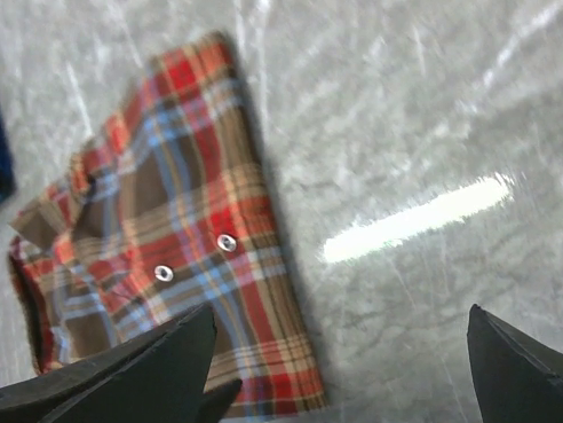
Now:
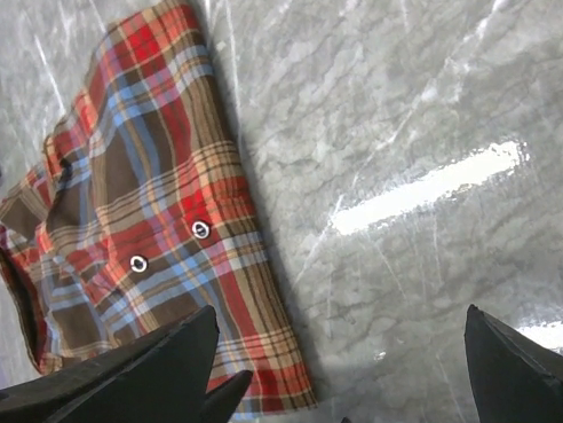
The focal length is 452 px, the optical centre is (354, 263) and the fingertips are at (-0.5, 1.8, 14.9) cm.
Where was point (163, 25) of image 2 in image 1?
[201, 60]
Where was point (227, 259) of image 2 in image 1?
[250, 271]
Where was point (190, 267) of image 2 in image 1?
[213, 277]
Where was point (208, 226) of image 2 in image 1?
[235, 239]
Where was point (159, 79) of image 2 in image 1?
[194, 107]
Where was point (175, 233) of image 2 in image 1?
[202, 245]
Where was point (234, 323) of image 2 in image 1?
[251, 330]
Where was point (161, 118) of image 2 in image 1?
[194, 142]
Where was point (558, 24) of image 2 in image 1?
[552, 78]
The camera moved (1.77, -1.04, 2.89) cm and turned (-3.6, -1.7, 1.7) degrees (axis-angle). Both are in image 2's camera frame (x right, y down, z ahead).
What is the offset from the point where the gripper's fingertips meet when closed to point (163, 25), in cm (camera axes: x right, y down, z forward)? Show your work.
Same point in image 1: (201, 60)
Lens distortion: small
With the camera's turn undone = (201, 60) rotated by (3.6, 1.7, -1.7) degrees = (205, 32)
Parallax in x = 205 - 163 = 42 px
Pixels from centre = 205 - 354 = -149 px
Depth = (focal length × move right - pixels from centre × move ahead) / parallax = (452 × 1.77 - (-149) × 2.89) / 42 = (800.04 - (-430.61)) / 42 = 1230.65 / 42 = 29.3 cm
Right of the camera ≈ -12.6 cm
Down from the camera ≈ -15.6 cm
Offset = (right, down, depth) - fingertips = (-12.6, -15.6, 29.3) - (-0.5, 1.8, 14.9) = (-12.1, -17.4, 14.4) cm
Between the fingers? no
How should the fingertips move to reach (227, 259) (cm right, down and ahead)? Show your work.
Same point in image 1: (250, 271)
Lens distortion: small
With the camera's turn undone = (250, 271) rotated by (3.6, 1.7, -1.7) degrees = (264, 245)
Parallax in x = 264 - 227 = 37 px
Pixels from centre = 264 - 354 = -90 px
Depth = (focal length × move right - pixels from centre × move ahead) / parallax = (452 × 1.77 - (-90) × 2.89) / 37 = (800.04 - (-260.1)) / 37 = 1060.14 / 37 = 28.7 cm
Right of the camera = (x - centre x) × depth / focal length = (227 - 354) × 28.7 / 452 = -8.1 cm
Down from the camera = (y - centre y) × depth / focal length = (259 - 263) × 28.7 / 452 = -0.3 cm
Offset = (right, down, depth) - fingertips = (-8.1, -0.3, 28.7) - (-0.5, 1.8, 14.9) = (-7.6, -2.1, 13.8) cm
Between the fingers? no
